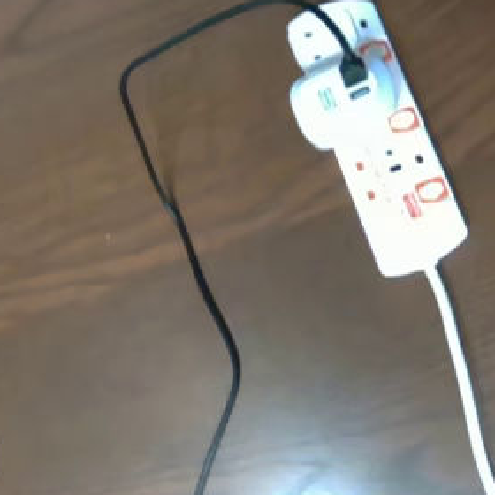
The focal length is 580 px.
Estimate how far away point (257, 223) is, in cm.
45.2
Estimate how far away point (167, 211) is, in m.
0.472
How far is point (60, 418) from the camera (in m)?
0.483
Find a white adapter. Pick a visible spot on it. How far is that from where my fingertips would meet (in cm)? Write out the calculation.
Where the fingertips would meet: at (237, 446), depth: about 9.5 cm
White adapter: at (359, 121), depth: about 38.1 cm
Ahead = object depth - fingertip depth = 38.1 - 9.5 = 28.6 cm
Right of the fingertips: about 8.1 cm
Down from the fingertips: about -11.1 cm
Straight-line distance = sqrt(ahead^2 + right^2 + down^2) = sqrt(28.6^2 + 8.1^2 + (-11.1)^2) = 31.7 cm
